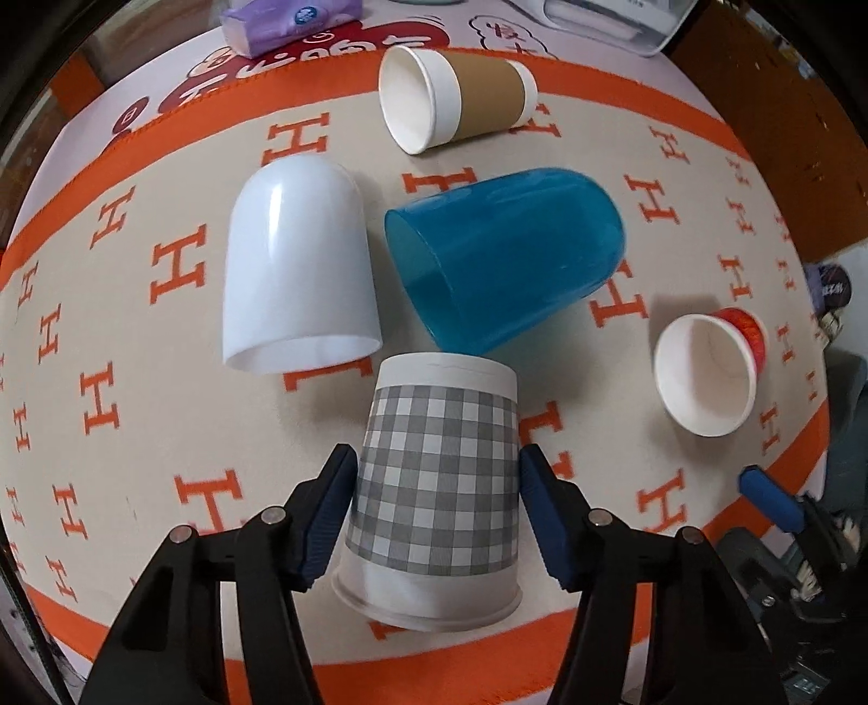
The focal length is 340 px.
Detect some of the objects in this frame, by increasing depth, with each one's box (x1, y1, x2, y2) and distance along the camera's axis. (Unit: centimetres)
- white plastic cup: [223, 155, 382, 374]; 10.4 cm
- blue plastic cup: [385, 168, 625, 355]; 10.9 cm

